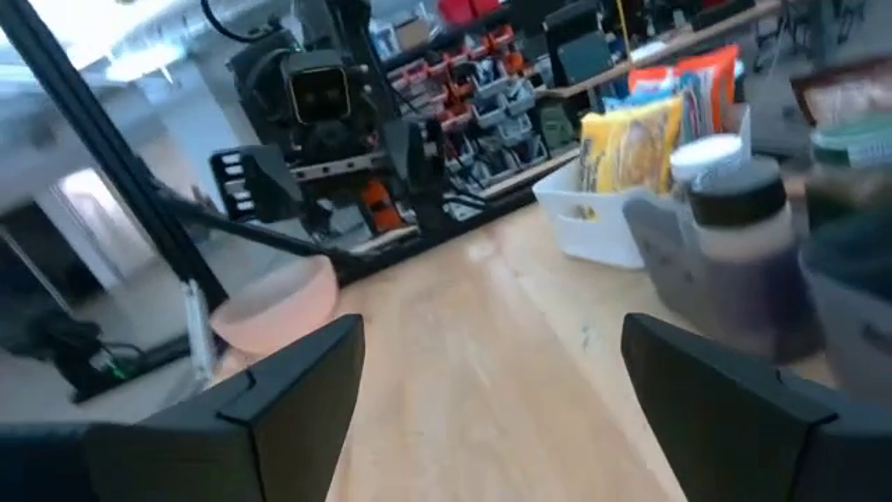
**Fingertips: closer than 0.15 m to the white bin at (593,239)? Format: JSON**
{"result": false}

